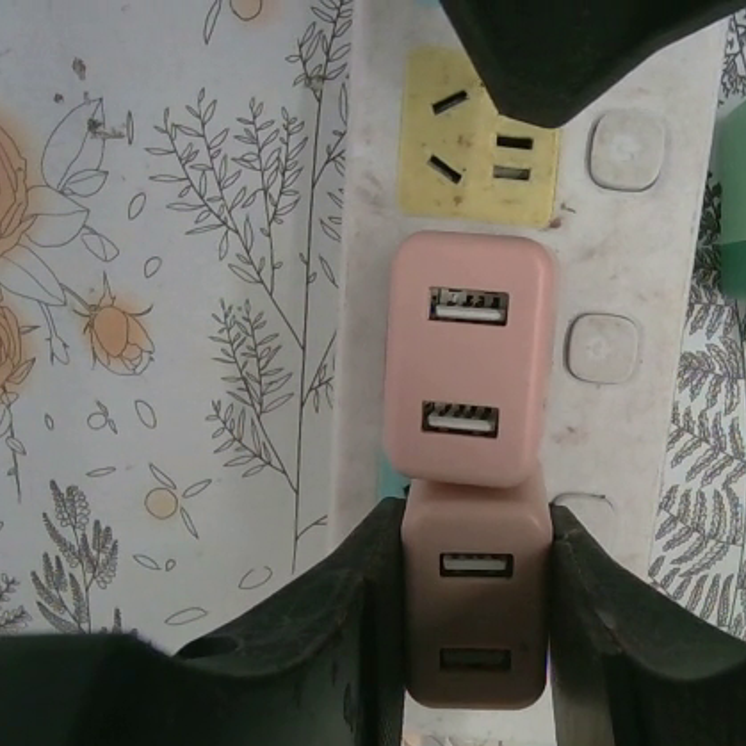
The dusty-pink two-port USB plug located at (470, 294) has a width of 2.6cm.
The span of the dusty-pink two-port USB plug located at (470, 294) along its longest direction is 3.9cm.
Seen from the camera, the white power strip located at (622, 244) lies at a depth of 15.1cm.
